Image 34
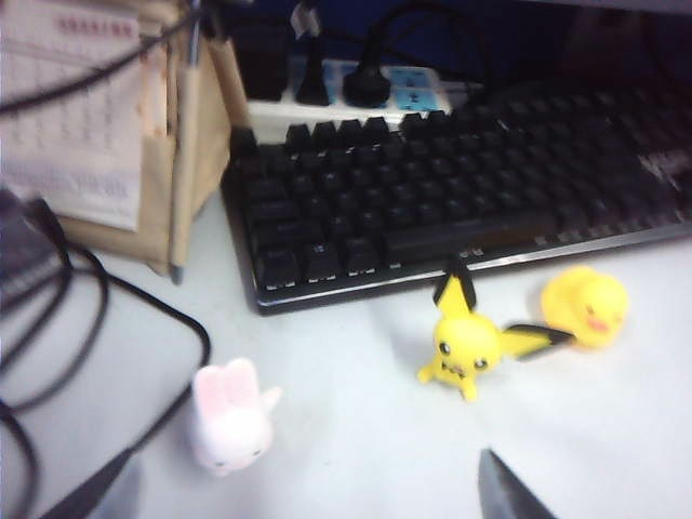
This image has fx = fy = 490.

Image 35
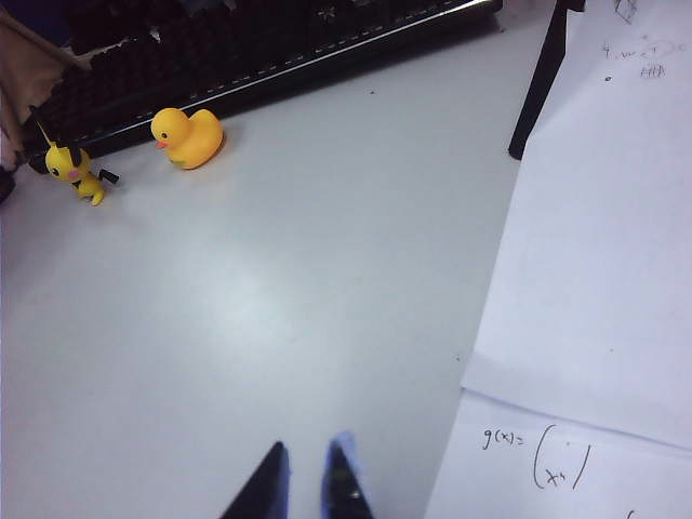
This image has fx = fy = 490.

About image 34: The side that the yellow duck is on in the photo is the right.
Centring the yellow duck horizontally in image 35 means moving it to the right.
